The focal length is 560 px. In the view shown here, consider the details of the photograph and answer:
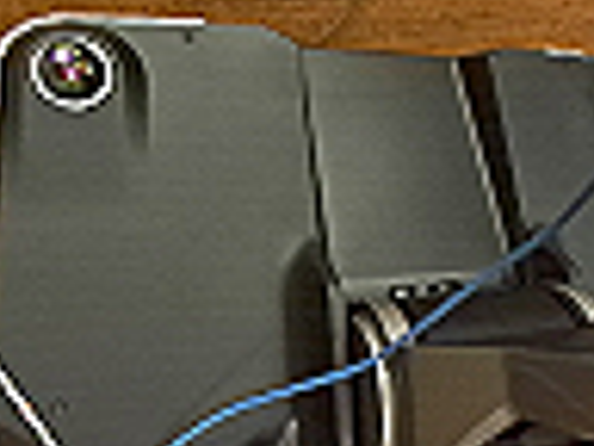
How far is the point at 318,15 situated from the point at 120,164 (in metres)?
0.488

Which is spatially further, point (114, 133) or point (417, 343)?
point (114, 133)

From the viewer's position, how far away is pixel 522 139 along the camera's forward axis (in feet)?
1.674

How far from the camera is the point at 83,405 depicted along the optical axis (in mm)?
384

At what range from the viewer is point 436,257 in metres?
0.483

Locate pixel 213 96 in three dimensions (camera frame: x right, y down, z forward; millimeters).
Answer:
(-64, -100, 453)

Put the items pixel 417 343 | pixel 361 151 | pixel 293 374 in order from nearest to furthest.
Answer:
pixel 417 343
pixel 293 374
pixel 361 151

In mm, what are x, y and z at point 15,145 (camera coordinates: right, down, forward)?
(-191, -54, 417)

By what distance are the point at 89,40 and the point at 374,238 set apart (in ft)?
0.863

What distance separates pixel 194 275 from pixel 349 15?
0.547 m

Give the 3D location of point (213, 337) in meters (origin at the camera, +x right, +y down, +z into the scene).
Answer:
(-0.056, 0.080, 0.405)

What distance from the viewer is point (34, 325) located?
1.291 ft

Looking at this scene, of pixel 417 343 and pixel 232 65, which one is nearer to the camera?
pixel 417 343

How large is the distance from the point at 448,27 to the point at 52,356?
0.666m

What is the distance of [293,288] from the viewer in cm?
42.0

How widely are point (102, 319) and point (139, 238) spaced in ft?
0.194

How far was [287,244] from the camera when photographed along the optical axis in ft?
1.407

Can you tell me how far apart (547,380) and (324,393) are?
0.619ft

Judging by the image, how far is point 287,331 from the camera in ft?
1.346

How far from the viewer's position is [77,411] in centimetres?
38.2

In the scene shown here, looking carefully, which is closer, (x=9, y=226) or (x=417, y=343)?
(x=417, y=343)

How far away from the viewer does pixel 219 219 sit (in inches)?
16.87

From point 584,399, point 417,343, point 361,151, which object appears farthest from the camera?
point 361,151
